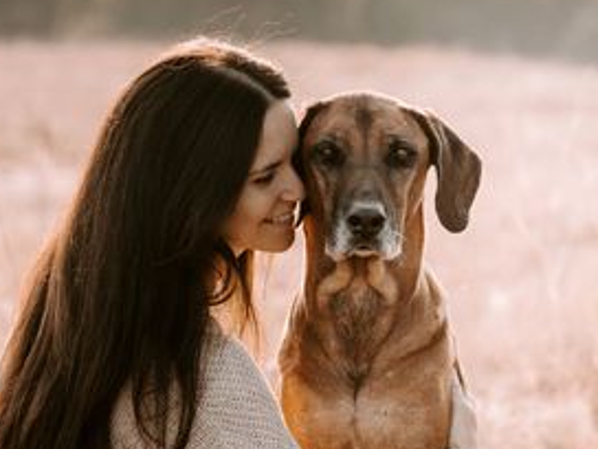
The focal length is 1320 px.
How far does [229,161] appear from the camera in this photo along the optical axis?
110 inches

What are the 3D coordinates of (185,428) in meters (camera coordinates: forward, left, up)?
(2.64, 0.23, -0.41)

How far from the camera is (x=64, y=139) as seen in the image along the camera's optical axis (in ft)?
41.6

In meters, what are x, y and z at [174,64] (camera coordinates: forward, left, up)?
(2.86, 0.27, 0.34)

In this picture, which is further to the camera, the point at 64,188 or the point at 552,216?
the point at 64,188

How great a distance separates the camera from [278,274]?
8.00m

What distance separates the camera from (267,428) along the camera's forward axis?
2.69 meters

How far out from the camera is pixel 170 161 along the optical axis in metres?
2.78

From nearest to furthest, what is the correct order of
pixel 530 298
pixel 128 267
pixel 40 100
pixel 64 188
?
pixel 128 267, pixel 530 298, pixel 64 188, pixel 40 100

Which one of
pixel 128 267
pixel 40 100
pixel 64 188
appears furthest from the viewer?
pixel 40 100

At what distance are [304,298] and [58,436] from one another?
86 cm

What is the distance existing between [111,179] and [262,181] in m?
0.36

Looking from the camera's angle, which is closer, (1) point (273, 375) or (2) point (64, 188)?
(1) point (273, 375)

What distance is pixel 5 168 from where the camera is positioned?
39.3ft

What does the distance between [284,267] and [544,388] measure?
2307mm

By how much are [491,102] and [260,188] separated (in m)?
12.8

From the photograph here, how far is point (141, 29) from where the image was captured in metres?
35.6

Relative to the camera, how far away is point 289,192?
9.94 ft

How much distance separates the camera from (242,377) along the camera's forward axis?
271 cm

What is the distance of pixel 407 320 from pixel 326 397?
28cm

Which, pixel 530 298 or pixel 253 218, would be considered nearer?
pixel 253 218

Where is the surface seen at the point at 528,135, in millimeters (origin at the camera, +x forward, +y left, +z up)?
(12285, -2103, 807)

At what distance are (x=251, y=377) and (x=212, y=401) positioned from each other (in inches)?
4.1
